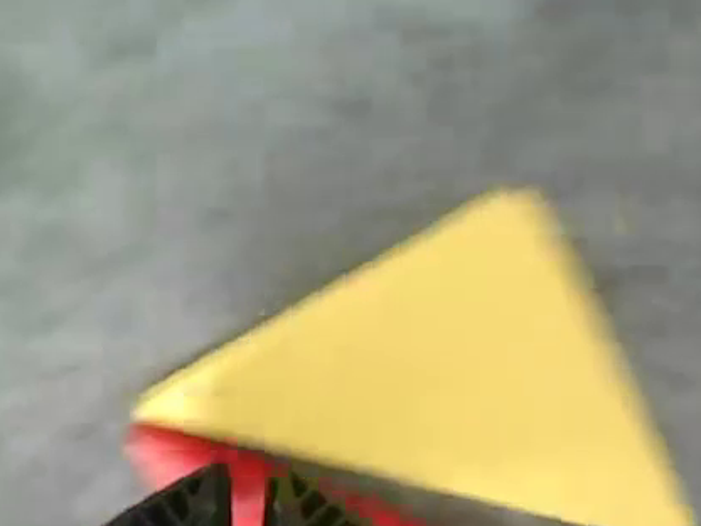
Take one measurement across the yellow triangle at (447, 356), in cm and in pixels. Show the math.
Real span: about 5.0 cm
Edge pixels: (417, 485), (485, 196)
Span in pixels = sqrt((485 - 417)^2 + (485 - 196)^2) = 297 px
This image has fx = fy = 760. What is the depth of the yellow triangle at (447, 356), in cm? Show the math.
Depth = focal length * real span / span in pixels = 760 * 5.0 / 297 = 12.8 cm
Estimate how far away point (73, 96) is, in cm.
11.5
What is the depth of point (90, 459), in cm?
13.7
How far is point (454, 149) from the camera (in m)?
0.116
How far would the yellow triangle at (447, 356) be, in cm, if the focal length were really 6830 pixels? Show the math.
Depth = focal length * real span / span in pixels = 6830 * 5.0 / 297 = 115.0 cm
